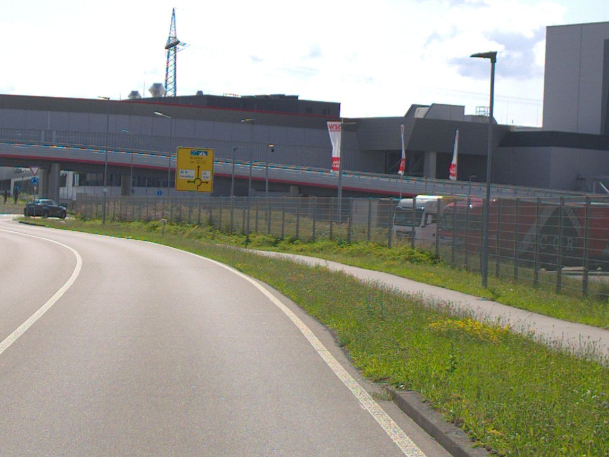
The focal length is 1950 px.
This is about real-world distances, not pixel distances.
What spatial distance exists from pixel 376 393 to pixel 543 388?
1.35 metres

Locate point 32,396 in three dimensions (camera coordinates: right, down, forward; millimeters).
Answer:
(-2134, 1309, 15266)

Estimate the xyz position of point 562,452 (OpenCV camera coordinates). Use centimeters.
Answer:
(136, 117, 1036)

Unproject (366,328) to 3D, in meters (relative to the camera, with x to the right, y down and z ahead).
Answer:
(0.75, 1.21, 23.81)

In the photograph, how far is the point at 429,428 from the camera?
1362 cm

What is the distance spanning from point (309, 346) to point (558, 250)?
2241 cm

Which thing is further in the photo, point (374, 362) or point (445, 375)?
point (374, 362)

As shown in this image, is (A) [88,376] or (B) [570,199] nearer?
(A) [88,376]

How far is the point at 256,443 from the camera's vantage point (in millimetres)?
12587

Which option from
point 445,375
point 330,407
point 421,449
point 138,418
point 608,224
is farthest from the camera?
point 608,224

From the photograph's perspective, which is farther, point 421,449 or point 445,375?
point 445,375

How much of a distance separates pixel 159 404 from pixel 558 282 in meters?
28.6

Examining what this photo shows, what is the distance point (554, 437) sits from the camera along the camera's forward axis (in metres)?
11.2

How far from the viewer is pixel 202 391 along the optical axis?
52.3 ft

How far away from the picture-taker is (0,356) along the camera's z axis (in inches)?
743

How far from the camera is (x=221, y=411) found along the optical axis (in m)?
14.4

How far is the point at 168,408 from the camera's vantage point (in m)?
14.5

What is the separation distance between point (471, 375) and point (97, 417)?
398 cm

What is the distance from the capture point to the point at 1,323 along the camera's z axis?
23649mm

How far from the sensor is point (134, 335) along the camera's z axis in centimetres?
2210

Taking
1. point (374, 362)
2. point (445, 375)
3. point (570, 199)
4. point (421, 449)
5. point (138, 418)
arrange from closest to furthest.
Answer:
point (421, 449) < point (138, 418) < point (445, 375) < point (374, 362) < point (570, 199)

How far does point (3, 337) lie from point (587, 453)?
38.7 ft

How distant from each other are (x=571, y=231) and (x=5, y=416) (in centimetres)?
2872
